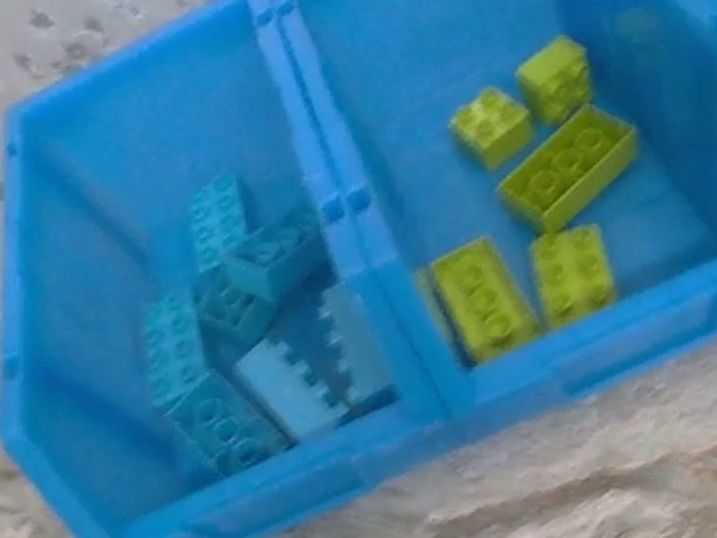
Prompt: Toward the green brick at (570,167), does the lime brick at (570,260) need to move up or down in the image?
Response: up

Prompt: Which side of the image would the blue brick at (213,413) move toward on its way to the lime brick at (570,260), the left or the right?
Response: right

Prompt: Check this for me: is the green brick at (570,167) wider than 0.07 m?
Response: No.

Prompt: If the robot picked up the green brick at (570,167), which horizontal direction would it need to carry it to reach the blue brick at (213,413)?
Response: left

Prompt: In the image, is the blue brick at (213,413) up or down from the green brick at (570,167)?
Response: down

